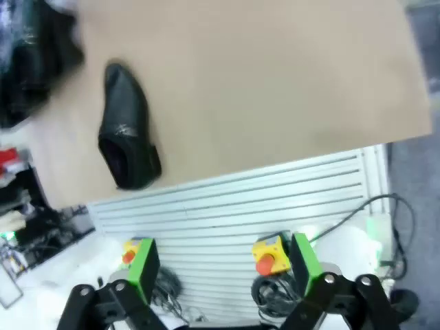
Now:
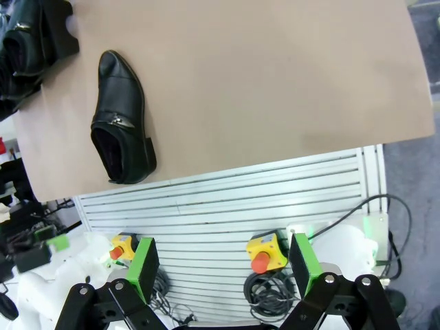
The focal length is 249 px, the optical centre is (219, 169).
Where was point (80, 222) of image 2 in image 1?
[93, 228]
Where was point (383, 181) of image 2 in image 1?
[384, 181]
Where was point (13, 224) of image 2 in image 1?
[29, 232]
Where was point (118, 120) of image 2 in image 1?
[123, 131]
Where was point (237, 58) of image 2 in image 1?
[233, 67]
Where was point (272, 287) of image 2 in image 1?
[279, 289]
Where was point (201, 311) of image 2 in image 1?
[212, 313]
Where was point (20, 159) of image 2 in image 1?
[34, 167]
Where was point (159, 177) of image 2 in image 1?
[165, 183]
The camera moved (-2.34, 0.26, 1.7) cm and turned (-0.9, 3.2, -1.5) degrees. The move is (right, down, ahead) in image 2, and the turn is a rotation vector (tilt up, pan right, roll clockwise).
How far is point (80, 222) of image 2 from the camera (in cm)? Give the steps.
In image 1: (93, 228)
Lens distortion: too large to triangulate
Estimated depth: about 111.1 cm
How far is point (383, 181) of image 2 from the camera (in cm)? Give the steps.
In image 1: (384, 181)
Lens distortion: too large to triangulate
Estimated depth: about 45.5 cm
